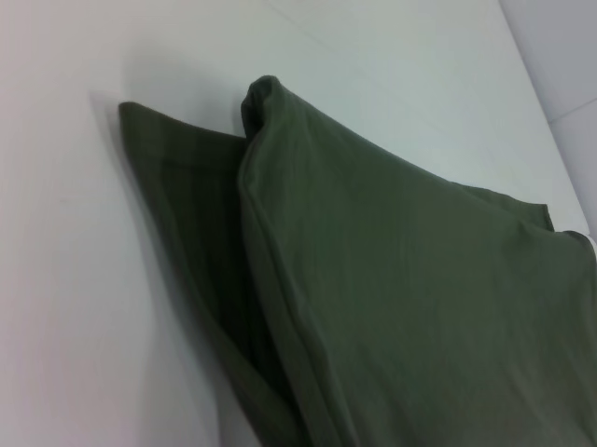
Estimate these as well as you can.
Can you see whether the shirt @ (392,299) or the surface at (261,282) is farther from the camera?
The shirt @ (392,299)

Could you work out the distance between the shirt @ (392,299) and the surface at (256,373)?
11.2 centimeters

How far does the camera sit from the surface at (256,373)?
20.3 centimeters

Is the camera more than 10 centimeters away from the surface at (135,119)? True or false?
True

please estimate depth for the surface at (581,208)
85.5 centimeters

